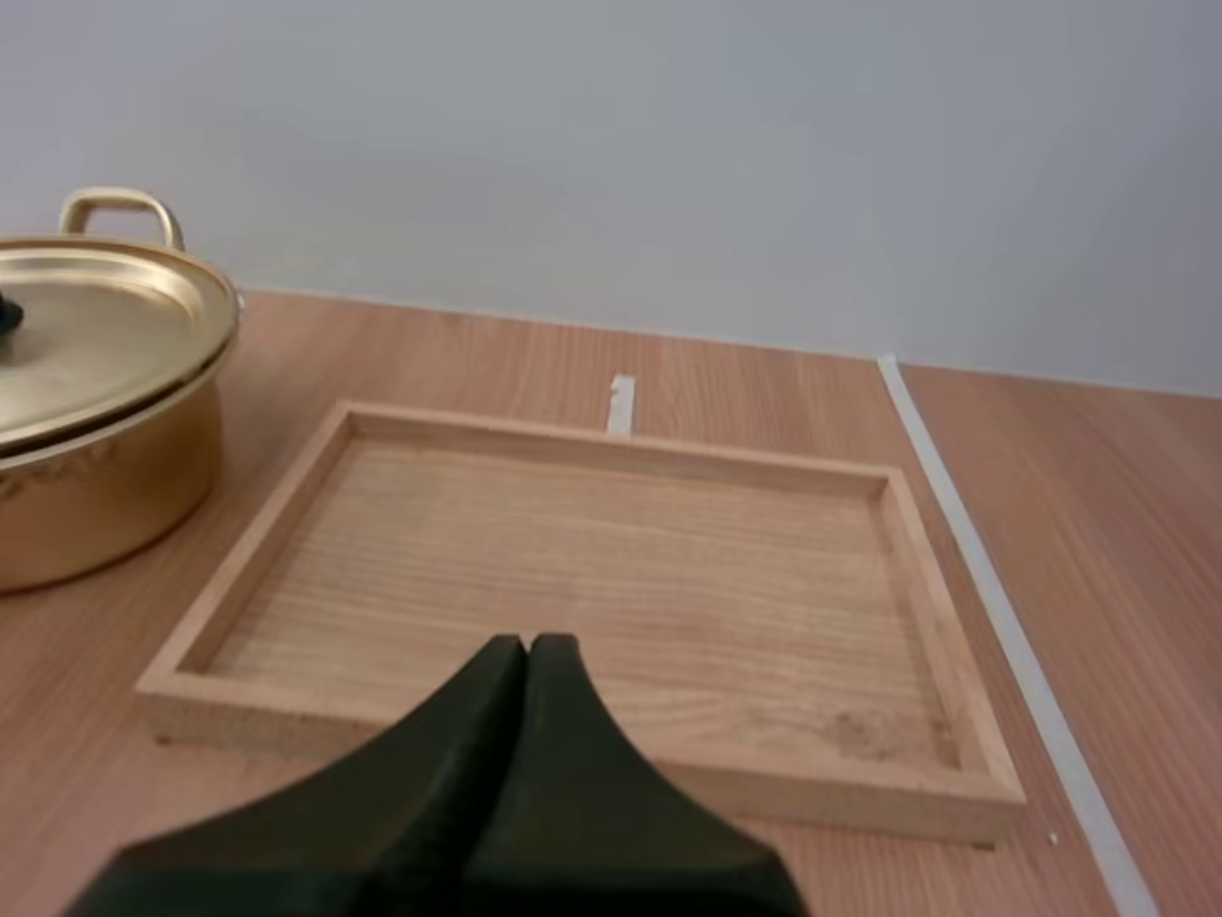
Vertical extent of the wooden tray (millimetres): 24
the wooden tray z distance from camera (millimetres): 271
